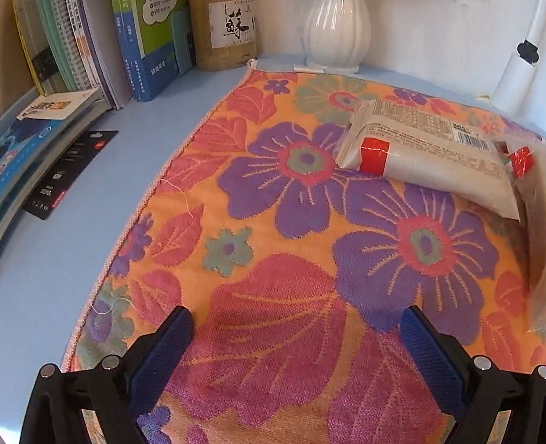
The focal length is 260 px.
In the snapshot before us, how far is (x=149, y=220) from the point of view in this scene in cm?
15.0

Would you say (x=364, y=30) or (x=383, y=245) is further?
(x=364, y=30)

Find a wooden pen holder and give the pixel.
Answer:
(223, 17)

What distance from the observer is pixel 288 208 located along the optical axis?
0.495 ft

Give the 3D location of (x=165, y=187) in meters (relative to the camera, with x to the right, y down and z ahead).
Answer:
(-0.074, -0.024, 0.165)

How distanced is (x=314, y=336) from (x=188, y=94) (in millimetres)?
297

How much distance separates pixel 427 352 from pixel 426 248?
7.3 cm

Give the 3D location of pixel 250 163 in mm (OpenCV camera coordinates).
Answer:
(-16, -41, 176)

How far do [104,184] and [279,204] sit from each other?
0.157m

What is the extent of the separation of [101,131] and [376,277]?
324mm

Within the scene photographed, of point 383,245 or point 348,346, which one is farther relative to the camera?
point 383,245

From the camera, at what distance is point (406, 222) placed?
0.142 meters

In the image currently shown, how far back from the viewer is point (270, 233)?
0.463 feet

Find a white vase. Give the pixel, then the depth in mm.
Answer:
(335, 22), 238 mm

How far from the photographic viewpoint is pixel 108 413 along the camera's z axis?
0.042 metres

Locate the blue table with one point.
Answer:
[43, 253]

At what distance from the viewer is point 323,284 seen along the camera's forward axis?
0.399 ft

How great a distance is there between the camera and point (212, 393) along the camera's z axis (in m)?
0.092

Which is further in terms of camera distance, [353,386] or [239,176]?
[239,176]

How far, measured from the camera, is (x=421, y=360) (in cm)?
7.9
